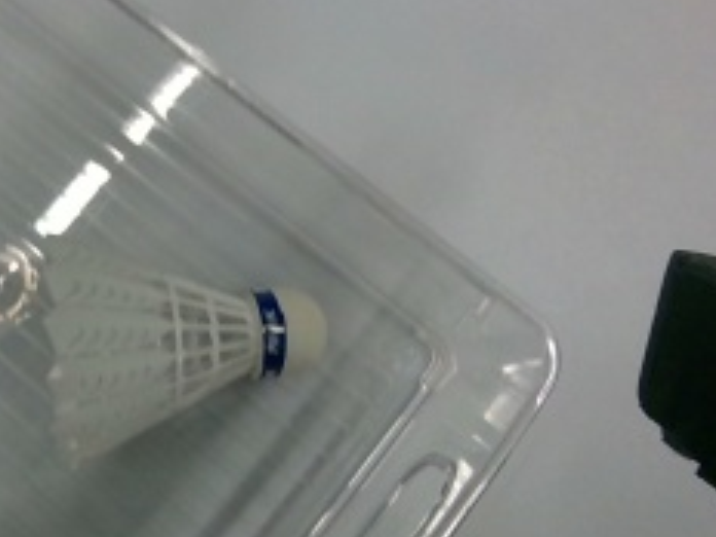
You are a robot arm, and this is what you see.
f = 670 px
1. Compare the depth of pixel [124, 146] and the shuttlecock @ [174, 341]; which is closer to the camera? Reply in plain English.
Going with the shuttlecock @ [174, 341].
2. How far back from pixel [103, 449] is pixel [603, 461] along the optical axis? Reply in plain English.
Around 6.1cm deeper.
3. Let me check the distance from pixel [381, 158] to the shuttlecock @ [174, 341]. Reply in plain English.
It's about 9.7cm.
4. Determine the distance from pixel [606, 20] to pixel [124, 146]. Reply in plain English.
I'd say 17.2cm.
